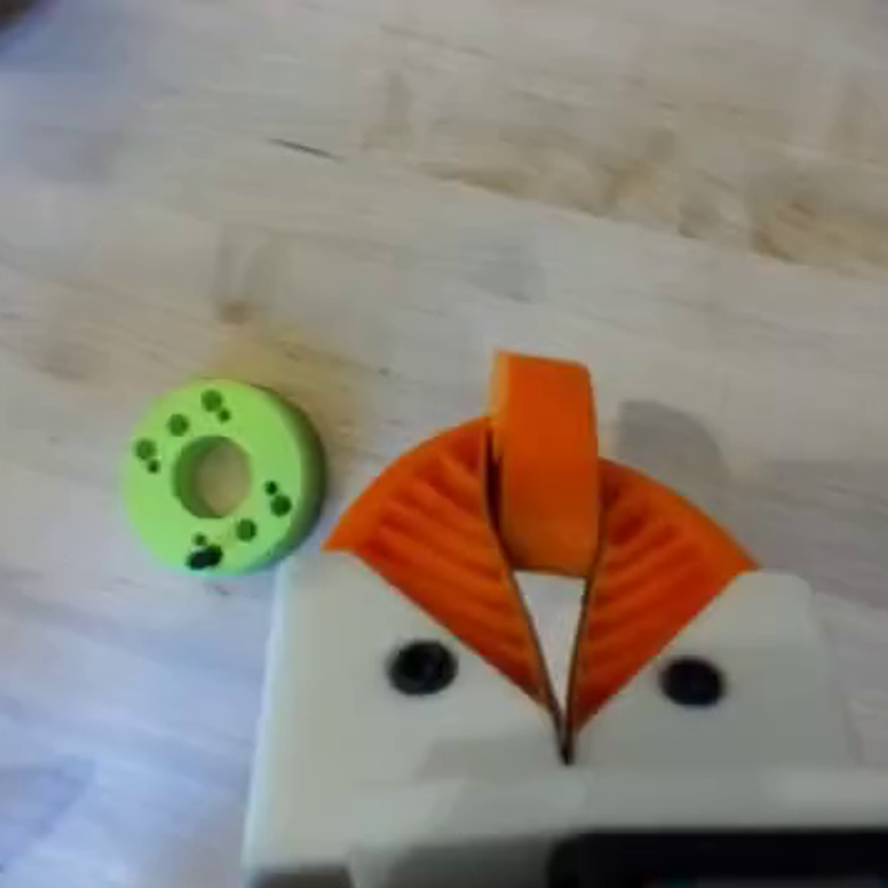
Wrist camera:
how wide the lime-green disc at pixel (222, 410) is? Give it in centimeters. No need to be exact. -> 9 cm.
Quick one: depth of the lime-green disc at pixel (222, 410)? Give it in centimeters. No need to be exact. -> 41 cm.
